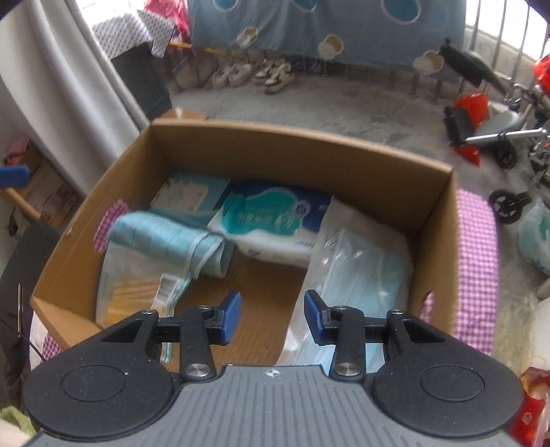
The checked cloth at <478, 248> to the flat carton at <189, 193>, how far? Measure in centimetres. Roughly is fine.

About 40 centimetres.

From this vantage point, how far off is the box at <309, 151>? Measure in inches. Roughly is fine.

Its depth is about 9 inches.

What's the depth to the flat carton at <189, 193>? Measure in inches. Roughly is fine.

13 inches or so.

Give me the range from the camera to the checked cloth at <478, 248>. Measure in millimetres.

Around 261 millimetres.

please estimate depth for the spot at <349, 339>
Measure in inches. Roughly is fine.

The camera is 3 inches from the spot at <349, 339>.

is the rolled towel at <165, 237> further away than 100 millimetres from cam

Yes.

